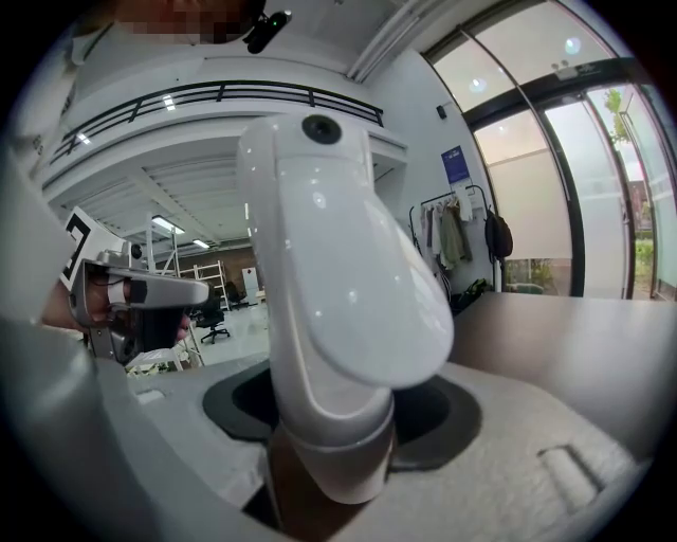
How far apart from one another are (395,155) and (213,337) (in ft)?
14.681

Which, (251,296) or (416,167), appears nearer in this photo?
(416,167)

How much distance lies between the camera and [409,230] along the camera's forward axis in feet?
7.874

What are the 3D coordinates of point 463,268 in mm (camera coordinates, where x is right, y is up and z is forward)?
(1565, 61, 1731)

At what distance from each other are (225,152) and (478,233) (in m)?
3.003

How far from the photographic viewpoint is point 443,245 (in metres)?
1.517

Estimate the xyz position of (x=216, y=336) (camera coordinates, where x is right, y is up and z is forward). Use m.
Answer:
(-2.586, -1.322, 2.764)

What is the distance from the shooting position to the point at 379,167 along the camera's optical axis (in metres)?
2.531

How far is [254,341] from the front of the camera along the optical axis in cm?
252.0

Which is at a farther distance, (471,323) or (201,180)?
(201,180)

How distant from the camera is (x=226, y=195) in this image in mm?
2479

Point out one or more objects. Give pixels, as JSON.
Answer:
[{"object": "white bottle", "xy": [328, 265]}]

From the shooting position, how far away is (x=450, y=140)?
4.748ft

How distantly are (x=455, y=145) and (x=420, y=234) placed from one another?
1.258 m

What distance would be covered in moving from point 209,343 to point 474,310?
145.89 inches

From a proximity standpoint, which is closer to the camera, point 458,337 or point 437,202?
point 458,337

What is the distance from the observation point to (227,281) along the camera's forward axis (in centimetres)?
509.8

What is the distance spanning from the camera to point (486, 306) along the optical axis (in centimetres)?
33.0
